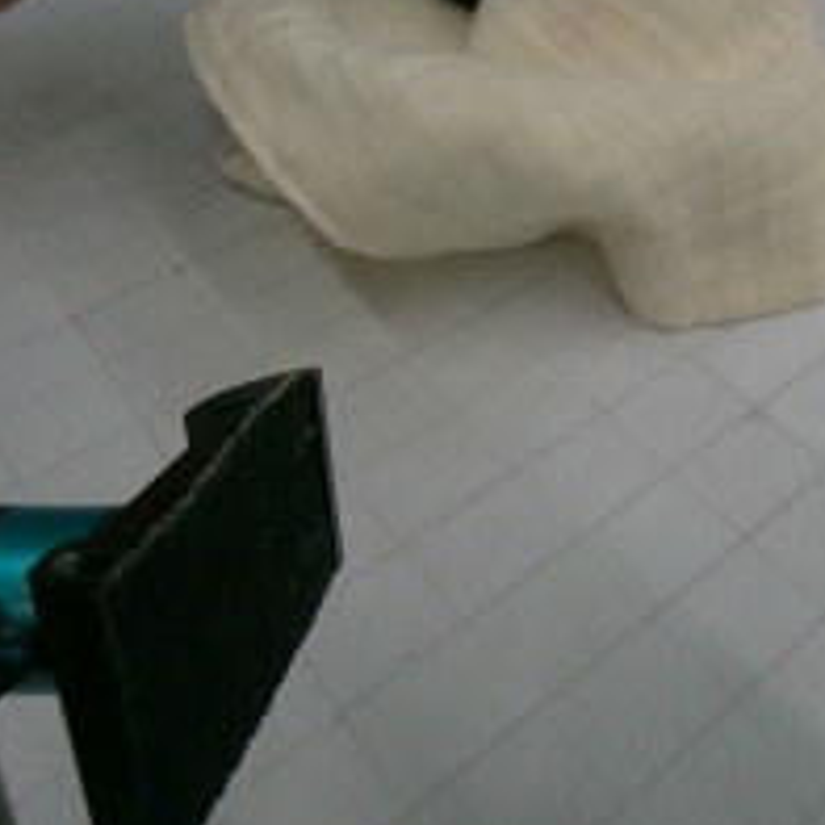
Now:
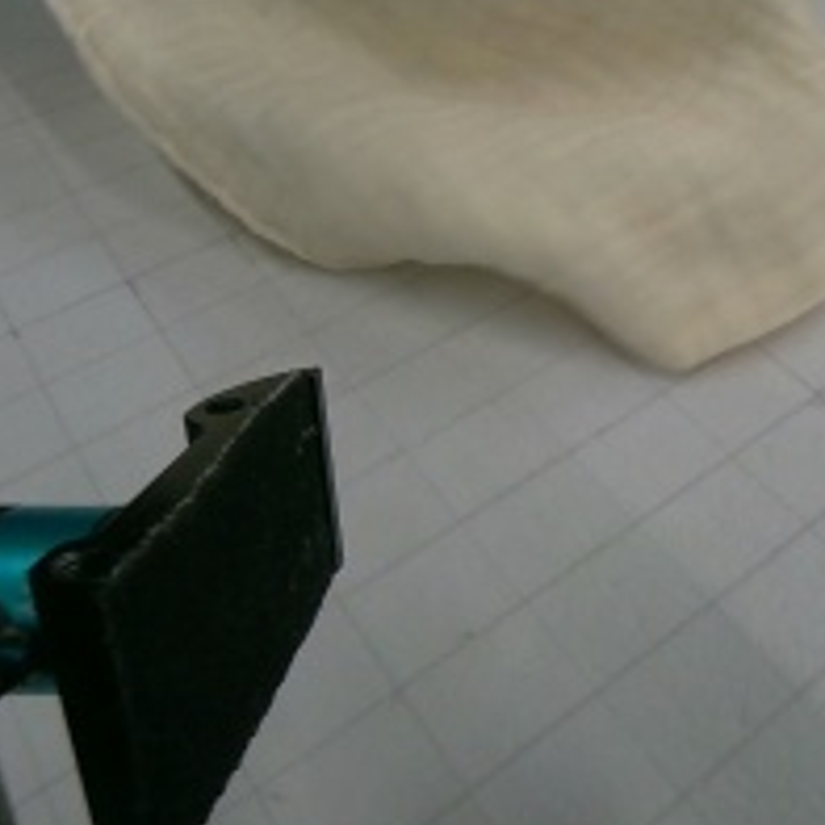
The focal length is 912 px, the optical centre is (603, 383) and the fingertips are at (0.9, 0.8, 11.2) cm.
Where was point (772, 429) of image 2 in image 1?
[711, 443]
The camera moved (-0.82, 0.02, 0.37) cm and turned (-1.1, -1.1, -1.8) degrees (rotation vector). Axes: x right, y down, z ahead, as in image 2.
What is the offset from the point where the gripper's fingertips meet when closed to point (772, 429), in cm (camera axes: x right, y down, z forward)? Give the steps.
Same point in image 1: (711, 443)
Lens distortion: small
Without the rotation = (711, 443) rotated by (1.1, 1.1, 1.8) degrees = (727, 429)
Shift in x = 727 - 772 = -45 px
Pixels from centre = 727 - 603 = 124 px
Depth = (focal length · move right - pixels from centre · move ahead) / shift = (912 · (-0.82) - 124 · 0.37) / (-45) = (-747.84 - 45.88) / (-45) = -793.72 / (-45) = 17.6 cm
Right of the camera = (x - centre x) · depth / focal length = (772 - 603) · 17.6 / 912 = 3.3 cm
Down from the camera = (y - centre y) · depth / focal length = (429 - 383) · 17.6 / 912 = 0.9 cm
Offset = (right, down, depth) - fingertips = (3.3, 0.9, 17.6) - (0.9, 0.8, 11.2) = (2.4, 0.1, 6.4) cm
Is that point where the fingertips would close? no
